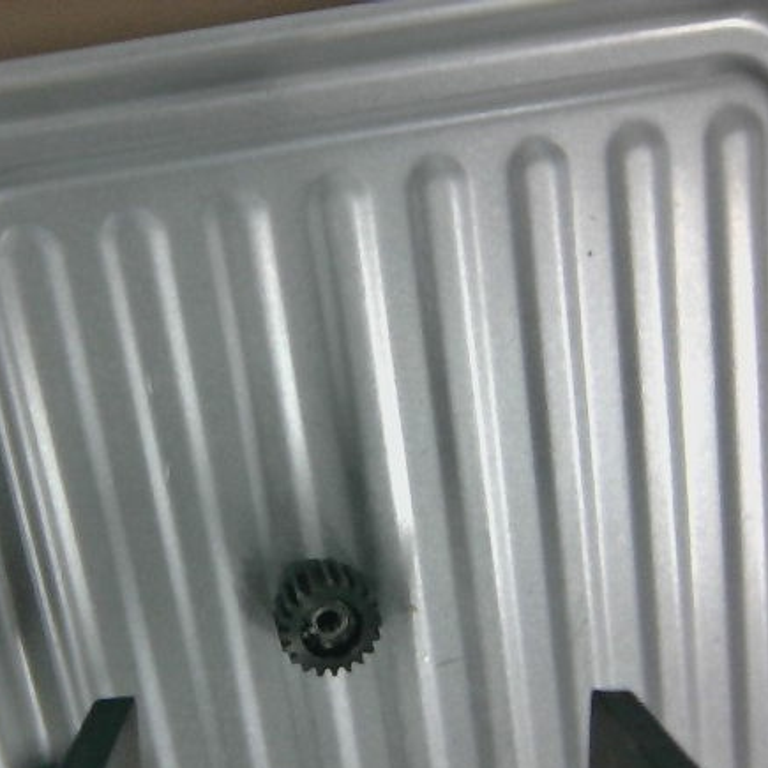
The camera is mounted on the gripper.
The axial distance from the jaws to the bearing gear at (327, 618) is 0.5 in.
